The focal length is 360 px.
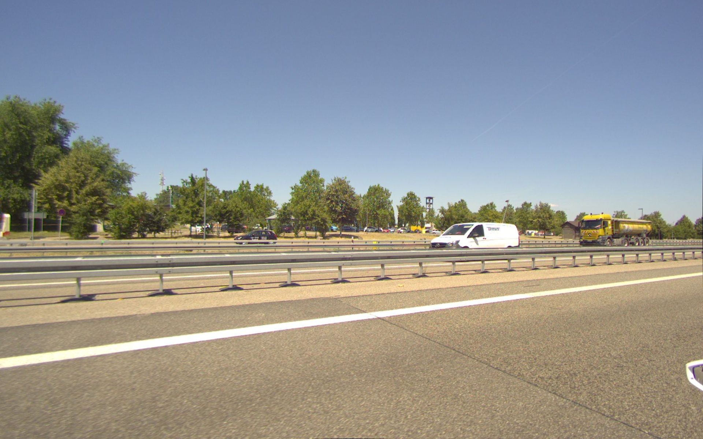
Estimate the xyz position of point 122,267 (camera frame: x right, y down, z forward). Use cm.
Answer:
(-414, 79, 644)

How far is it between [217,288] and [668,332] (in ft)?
25.0

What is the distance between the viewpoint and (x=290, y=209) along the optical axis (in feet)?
149

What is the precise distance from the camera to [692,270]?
1284 centimetres

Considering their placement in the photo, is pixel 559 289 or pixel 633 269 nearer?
pixel 559 289

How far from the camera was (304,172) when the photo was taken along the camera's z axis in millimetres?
73807

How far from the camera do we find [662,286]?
9088 mm

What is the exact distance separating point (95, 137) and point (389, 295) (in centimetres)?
7399

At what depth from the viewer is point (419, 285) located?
832 centimetres

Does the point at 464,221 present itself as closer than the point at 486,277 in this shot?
No

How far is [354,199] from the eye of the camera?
161ft

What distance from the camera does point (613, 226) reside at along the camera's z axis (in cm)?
3994

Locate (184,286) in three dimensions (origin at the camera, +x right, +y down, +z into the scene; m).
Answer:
(-3.59, 1.30, 7.62)

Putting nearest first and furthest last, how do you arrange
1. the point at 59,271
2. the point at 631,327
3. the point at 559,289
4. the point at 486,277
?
1. the point at 631,327
2. the point at 59,271
3. the point at 559,289
4. the point at 486,277

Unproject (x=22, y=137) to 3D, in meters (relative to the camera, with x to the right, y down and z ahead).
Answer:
(-46.27, -11.33, 50.33)

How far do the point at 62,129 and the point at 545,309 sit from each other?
6966 centimetres

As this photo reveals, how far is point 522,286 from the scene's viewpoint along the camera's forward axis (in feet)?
28.0

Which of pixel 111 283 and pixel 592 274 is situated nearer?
pixel 111 283

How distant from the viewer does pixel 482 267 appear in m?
11.8

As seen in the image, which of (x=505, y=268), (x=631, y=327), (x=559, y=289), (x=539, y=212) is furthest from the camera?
(x=539, y=212)

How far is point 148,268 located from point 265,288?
2.19m

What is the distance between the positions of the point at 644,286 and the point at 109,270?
11967mm

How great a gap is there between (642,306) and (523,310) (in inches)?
101
